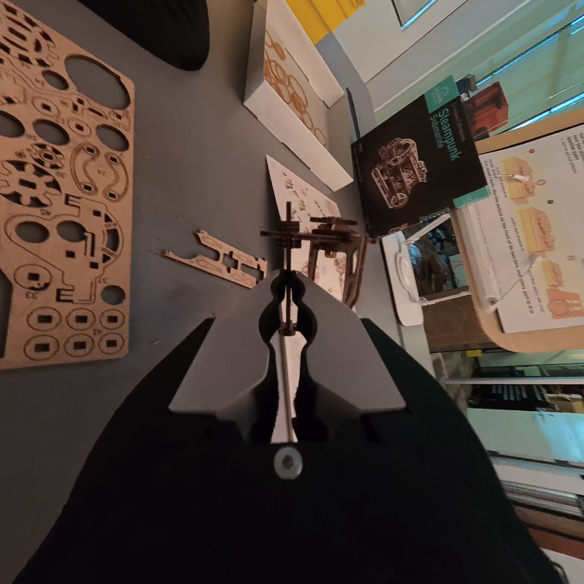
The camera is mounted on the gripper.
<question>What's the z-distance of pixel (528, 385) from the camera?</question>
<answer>3976 mm</answer>
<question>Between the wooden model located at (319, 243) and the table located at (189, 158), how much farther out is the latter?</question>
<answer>56 mm</answer>
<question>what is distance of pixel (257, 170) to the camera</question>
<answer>246 mm</answer>
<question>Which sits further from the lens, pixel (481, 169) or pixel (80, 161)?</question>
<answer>pixel (481, 169)</answer>
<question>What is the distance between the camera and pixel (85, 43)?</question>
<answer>149 mm</answer>
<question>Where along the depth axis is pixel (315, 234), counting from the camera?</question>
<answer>126 mm</answer>
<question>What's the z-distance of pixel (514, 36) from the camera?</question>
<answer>2386 mm</answer>
